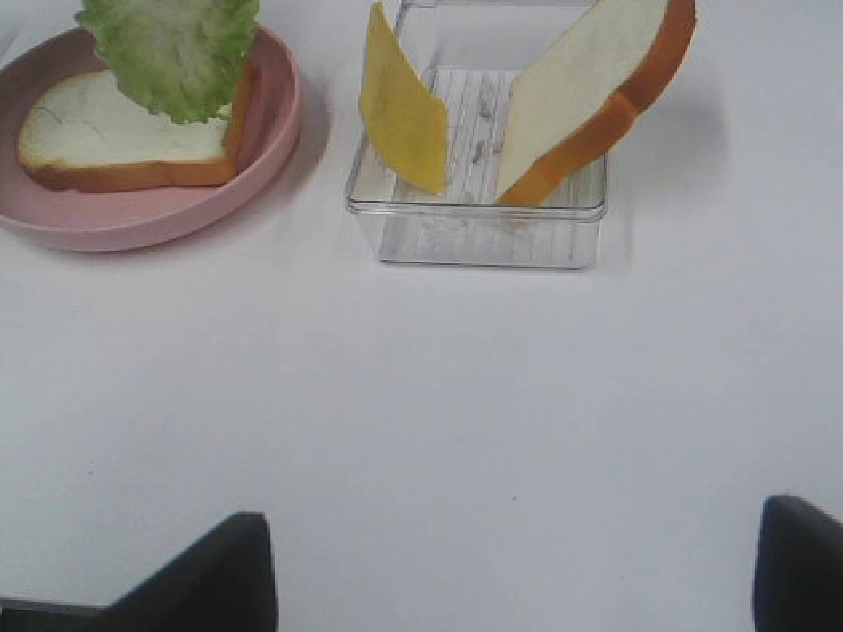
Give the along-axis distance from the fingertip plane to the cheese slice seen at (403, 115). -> roughly 376 millimetres
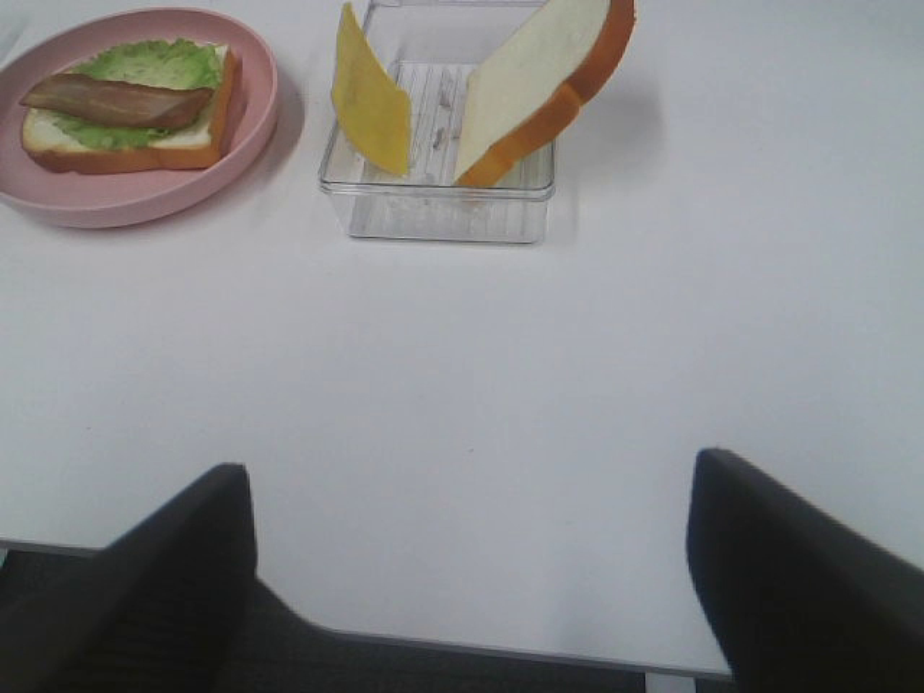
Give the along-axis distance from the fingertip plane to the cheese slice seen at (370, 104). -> roughly 376 millimetres
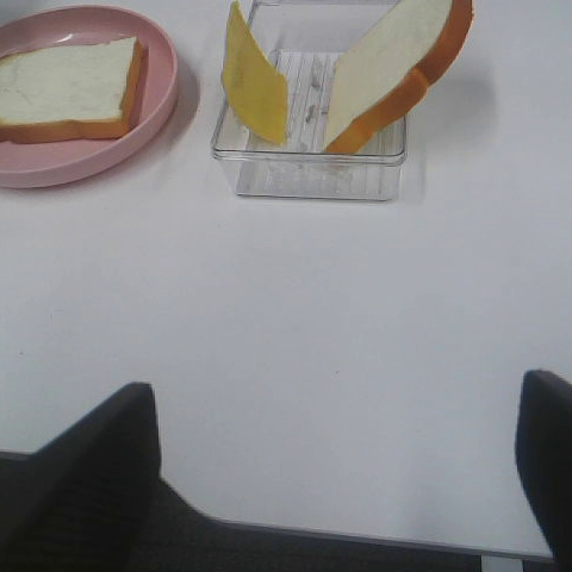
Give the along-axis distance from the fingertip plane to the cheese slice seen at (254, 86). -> roughly 376 millimetres
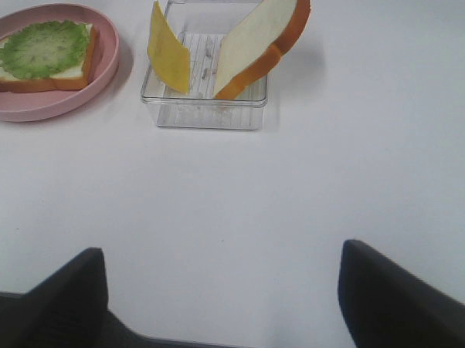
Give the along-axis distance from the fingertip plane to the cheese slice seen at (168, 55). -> roughly 376 millimetres
